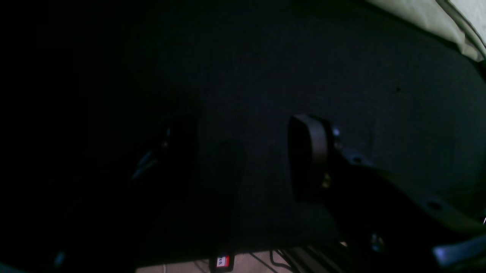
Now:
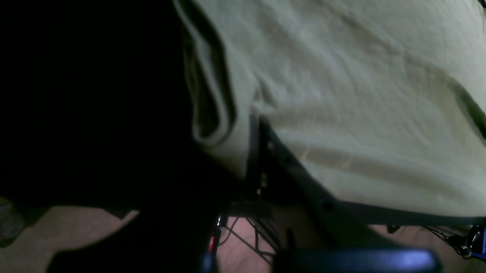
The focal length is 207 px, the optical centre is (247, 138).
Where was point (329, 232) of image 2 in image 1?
on the gripper
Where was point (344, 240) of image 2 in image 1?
on the gripper
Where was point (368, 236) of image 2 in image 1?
on the gripper
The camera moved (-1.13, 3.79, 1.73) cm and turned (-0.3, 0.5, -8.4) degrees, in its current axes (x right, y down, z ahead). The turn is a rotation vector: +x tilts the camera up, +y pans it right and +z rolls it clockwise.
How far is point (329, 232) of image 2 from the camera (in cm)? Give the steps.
In image 1: it moves with the camera, so can't triangulate
Estimated depth ≈ 5.5 cm
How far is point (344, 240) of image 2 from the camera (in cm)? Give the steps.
In image 1: it moves with the camera, so can't triangulate
Estimated depth ≈ 5.2 cm
